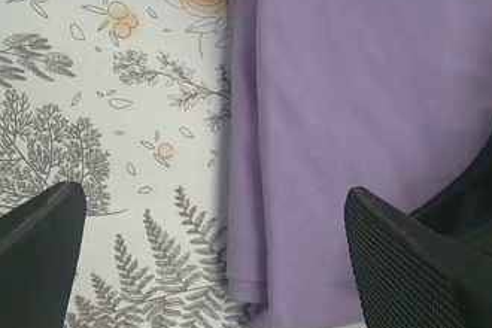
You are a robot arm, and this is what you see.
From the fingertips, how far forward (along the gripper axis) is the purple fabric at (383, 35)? 15.6 centimeters
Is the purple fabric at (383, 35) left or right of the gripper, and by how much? 9.0 centimeters to the right
